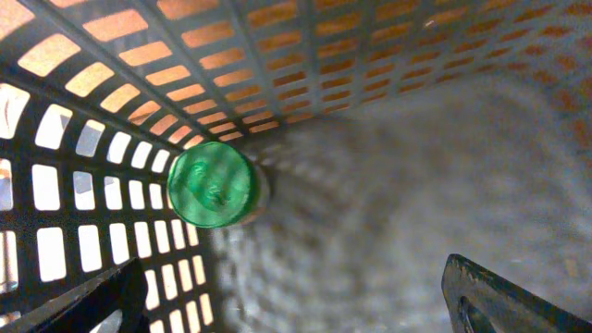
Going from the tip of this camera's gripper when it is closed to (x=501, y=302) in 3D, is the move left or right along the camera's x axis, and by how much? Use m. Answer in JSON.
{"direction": "right", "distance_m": 0.047}

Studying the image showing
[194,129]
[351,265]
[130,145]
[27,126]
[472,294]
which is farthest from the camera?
[351,265]

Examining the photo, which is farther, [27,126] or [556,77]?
[556,77]

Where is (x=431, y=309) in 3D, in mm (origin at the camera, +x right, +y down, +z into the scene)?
(124, 131, 274)

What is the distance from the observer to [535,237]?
0.906 feet

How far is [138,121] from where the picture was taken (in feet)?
0.729

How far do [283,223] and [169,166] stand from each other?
12.0 centimetres

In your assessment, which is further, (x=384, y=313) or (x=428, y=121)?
(x=428, y=121)

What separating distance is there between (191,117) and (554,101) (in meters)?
0.331

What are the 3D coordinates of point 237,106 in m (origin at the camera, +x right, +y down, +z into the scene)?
(-0.049, -0.049, 0.244)

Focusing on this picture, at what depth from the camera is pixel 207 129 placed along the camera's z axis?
26.6cm

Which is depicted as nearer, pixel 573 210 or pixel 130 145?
pixel 130 145

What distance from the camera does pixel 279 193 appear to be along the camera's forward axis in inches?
12.03

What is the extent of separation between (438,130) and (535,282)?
162mm

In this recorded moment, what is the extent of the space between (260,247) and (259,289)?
0.131 feet

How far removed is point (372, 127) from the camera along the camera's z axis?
306mm

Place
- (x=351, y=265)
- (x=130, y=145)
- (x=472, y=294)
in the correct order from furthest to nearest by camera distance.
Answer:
(x=351, y=265)
(x=130, y=145)
(x=472, y=294)

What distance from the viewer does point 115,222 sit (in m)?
0.200

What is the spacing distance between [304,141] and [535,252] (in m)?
0.239

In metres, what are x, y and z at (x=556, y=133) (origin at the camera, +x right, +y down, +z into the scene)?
(0.247, -0.032, 0.282)

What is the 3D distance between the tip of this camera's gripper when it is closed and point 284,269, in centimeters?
21.0

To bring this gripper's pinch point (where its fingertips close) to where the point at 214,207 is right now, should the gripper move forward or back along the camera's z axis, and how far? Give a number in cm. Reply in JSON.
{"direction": "forward", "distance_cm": 12.2}

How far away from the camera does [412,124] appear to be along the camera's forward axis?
0.304 metres

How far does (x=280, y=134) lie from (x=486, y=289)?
25.2 cm

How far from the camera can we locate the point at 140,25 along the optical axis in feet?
0.477

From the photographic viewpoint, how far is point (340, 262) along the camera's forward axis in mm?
289

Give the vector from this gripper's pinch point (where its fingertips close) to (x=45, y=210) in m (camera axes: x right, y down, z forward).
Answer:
(-0.133, -0.011, 0.063)
